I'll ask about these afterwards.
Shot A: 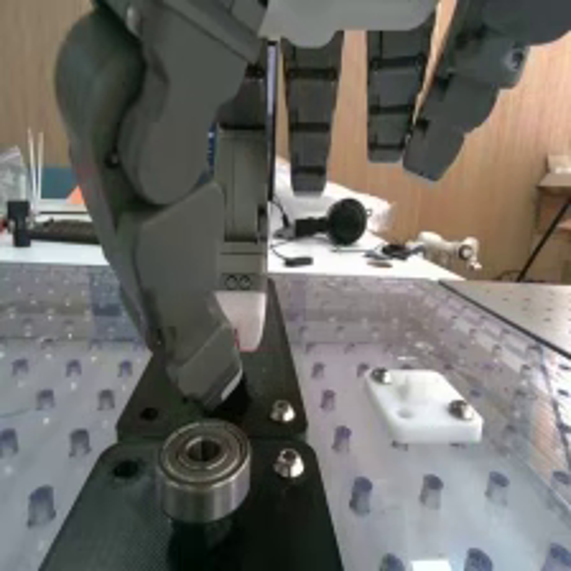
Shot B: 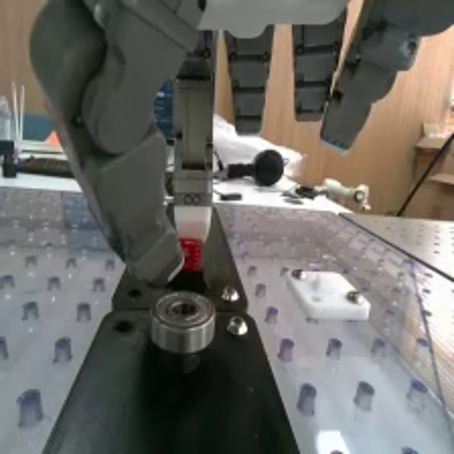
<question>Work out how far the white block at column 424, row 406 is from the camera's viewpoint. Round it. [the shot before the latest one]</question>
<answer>15 cm or so.</answer>
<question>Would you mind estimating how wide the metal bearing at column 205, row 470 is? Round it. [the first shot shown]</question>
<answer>About 2 cm, judging by the image.</answer>
